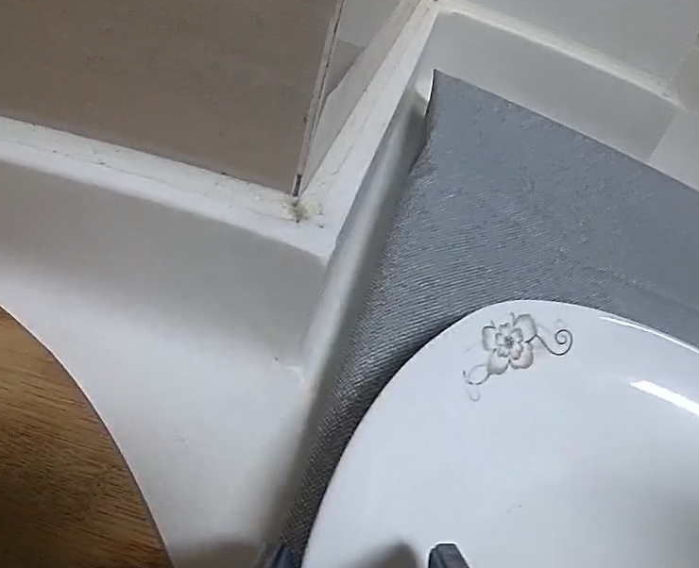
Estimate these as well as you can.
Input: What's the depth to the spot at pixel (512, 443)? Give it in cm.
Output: 19.6 cm
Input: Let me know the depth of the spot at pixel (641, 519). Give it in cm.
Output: 19.4 cm
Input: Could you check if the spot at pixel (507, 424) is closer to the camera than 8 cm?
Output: No
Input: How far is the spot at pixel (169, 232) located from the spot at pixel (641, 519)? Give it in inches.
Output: 6.5 in
